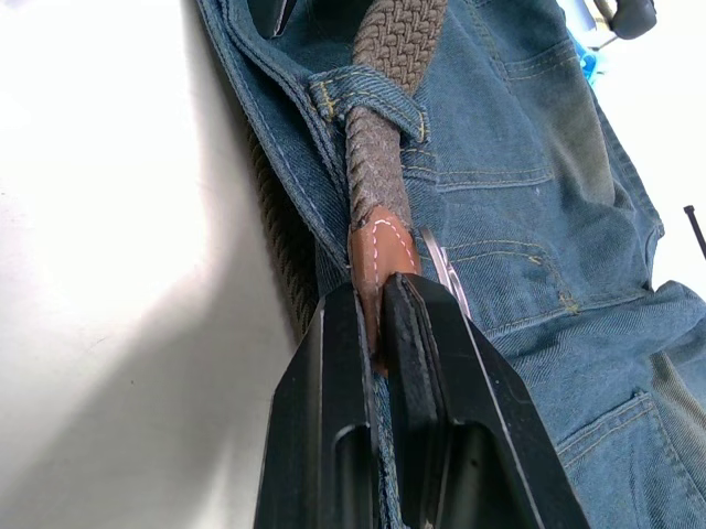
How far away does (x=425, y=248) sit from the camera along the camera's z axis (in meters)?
0.114

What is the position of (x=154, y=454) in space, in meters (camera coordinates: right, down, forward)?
(-0.042, 0.042, 0.093)

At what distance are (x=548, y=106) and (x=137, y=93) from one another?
0.259 meters

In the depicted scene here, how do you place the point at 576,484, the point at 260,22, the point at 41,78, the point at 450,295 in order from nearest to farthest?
the point at 450,295, the point at 41,78, the point at 260,22, the point at 576,484

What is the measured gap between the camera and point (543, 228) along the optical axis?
231 millimetres

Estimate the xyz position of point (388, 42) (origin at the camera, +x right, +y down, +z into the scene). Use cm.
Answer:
(1.1, -6.2, 12.2)

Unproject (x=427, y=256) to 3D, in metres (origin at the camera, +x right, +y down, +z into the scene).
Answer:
(0.020, -0.001, 0.113)

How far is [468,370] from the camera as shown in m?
0.065

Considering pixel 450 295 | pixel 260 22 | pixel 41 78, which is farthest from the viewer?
pixel 260 22

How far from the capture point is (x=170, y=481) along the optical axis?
0.093 metres

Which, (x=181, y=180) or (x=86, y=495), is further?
(x=181, y=180)

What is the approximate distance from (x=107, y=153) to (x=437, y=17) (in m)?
0.102

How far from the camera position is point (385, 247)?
94mm

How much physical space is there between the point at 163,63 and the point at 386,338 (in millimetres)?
104

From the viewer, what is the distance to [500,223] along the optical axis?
201 millimetres

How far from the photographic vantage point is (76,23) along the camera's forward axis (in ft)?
0.375

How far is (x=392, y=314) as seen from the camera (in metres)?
0.077

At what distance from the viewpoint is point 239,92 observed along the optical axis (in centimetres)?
12.5

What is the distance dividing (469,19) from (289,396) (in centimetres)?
28.0

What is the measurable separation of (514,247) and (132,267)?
0.158 metres

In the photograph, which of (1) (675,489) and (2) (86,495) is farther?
(1) (675,489)

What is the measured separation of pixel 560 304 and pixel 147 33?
19.8 cm

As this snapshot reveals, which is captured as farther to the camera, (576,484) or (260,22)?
(576,484)
